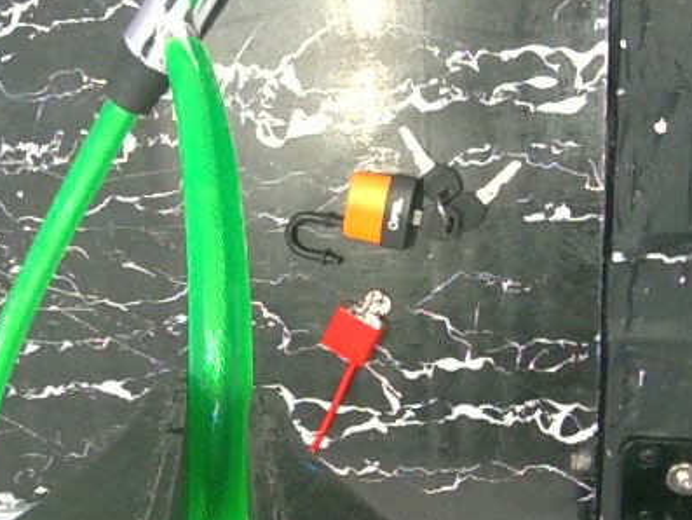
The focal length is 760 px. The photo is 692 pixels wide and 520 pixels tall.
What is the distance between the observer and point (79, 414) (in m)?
0.579

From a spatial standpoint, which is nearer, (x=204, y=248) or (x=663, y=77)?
(x=204, y=248)

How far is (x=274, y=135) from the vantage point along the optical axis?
1.689 feet

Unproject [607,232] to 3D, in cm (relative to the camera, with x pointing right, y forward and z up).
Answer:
(15.5, 48.6, 1.5)

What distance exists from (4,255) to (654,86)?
468mm

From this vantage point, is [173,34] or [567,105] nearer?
[173,34]

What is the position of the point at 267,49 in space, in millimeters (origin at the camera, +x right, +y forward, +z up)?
(-53, 507, 139)

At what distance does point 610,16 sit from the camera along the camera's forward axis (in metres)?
0.469

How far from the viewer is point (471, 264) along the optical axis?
50.1 centimetres

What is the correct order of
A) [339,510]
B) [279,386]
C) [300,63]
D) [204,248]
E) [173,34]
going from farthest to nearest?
[279,386]
[300,63]
[173,34]
[204,248]
[339,510]

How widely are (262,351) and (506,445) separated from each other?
177 mm

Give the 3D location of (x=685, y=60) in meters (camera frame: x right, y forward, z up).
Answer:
(0.188, 0.463, 0.111)

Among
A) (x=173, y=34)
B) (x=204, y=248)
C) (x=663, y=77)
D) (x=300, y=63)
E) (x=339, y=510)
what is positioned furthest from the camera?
(x=300, y=63)

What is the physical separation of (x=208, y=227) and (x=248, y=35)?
38.4 centimetres

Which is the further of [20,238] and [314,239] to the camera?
[20,238]

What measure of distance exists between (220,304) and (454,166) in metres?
0.368

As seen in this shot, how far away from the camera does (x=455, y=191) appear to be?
49.2 cm

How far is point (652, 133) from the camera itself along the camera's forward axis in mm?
471

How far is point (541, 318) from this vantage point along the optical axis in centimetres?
49.7

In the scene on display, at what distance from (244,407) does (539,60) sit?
0.390 m

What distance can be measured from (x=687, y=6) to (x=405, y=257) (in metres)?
0.210

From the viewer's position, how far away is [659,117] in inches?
18.51

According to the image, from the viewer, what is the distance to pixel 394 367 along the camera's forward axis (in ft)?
1.707
